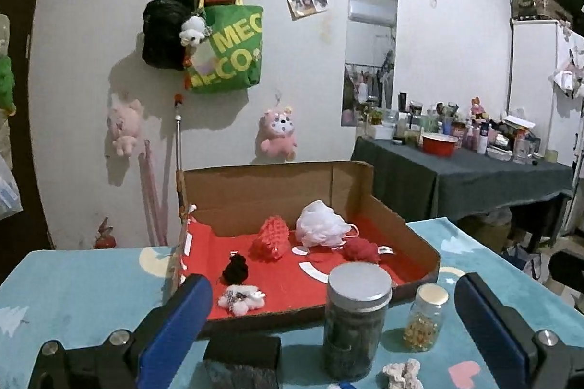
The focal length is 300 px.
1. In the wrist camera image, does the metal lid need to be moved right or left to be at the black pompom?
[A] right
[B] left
B
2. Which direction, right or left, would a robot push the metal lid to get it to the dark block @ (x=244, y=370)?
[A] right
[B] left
B
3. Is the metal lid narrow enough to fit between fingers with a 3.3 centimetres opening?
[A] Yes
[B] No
B
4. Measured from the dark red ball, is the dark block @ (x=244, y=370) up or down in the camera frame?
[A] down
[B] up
A
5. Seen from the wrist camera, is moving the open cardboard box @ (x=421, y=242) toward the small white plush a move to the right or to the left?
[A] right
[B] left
B
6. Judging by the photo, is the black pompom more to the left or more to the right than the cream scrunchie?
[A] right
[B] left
B
